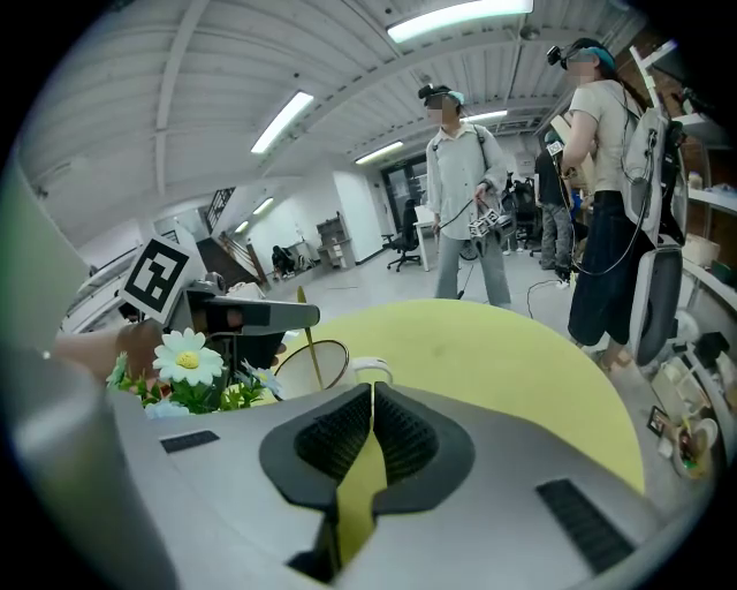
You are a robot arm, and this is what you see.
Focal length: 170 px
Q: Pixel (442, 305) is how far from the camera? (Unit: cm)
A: The camera is 41 cm from pixel (442, 305).
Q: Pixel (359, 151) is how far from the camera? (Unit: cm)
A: The camera is 397 cm from pixel (359, 151).
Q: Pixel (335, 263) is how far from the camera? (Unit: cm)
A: The camera is 479 cm from pixel (335, 263).
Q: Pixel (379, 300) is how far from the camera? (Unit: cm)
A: The camera is 244 cm from pixel (379, 300).
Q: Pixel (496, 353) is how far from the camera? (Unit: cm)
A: The camera is 24 cm from pixel (496, 353).
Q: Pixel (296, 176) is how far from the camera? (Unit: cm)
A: The camera is 396 cm from pixel (296, 176).
